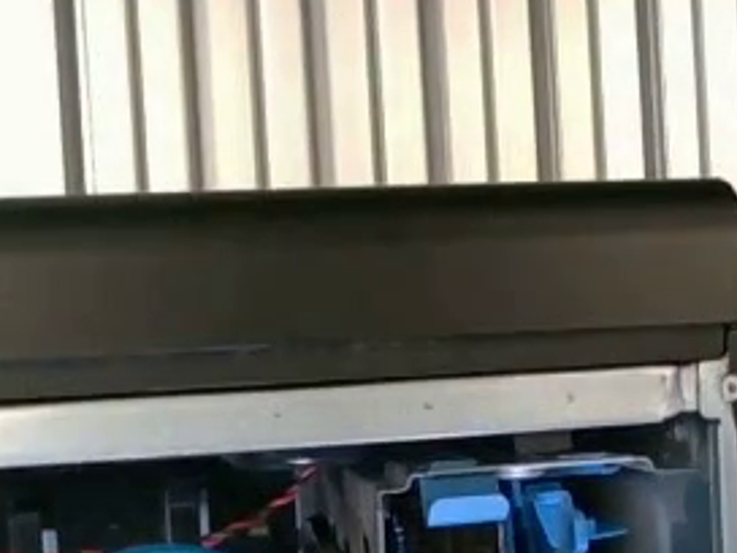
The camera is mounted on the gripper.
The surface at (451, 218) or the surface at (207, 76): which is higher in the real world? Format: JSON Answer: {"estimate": "surface at (451, 218)"}
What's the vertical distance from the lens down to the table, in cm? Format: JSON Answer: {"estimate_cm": 36.9}
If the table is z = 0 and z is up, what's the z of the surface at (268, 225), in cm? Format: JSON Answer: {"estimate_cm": 17.1}
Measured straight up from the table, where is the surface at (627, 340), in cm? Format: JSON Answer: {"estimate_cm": 17.2}
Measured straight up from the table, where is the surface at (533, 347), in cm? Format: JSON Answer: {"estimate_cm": 17.2}
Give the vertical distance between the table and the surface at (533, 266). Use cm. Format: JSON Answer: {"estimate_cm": 17.3}
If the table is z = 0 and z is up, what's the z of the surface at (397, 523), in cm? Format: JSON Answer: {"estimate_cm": 14.5}
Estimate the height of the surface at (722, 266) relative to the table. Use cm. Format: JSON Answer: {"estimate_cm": 17.4}
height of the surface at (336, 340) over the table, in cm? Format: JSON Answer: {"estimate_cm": 17.3}
